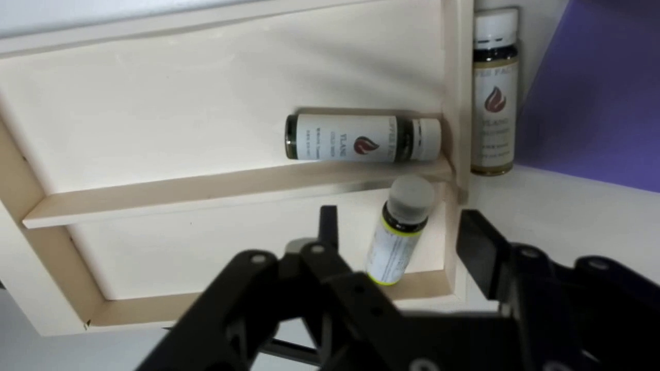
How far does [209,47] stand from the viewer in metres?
0.187

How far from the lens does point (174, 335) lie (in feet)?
0.280

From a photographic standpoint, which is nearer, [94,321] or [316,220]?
[316,220]

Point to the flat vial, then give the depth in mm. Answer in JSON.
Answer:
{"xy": [346, 137], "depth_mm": 186}

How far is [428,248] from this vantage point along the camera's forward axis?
0.241 m

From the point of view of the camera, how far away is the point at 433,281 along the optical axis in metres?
0.242

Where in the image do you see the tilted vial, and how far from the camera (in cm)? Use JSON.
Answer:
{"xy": [392, 252], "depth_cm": 19.3}

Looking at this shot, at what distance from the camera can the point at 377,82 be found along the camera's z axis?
0.634 feet

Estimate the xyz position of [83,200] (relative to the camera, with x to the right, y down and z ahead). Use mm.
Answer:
(-145, 8, 222)

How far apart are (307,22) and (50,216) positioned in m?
0.179

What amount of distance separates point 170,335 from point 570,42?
0.682 feet

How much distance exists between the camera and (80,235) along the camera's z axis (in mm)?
245

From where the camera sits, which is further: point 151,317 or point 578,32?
point 151,317

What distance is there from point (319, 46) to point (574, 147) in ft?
0.489

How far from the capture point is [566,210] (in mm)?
229

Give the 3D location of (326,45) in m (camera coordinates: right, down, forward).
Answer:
(-0.003, -0.069, 0.185)

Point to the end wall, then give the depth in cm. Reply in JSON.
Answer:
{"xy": [459, 93], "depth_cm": 17.2}

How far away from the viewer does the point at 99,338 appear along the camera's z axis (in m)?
0.299

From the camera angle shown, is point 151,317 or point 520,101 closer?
point 520,101

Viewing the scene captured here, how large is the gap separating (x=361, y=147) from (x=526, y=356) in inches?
5.01
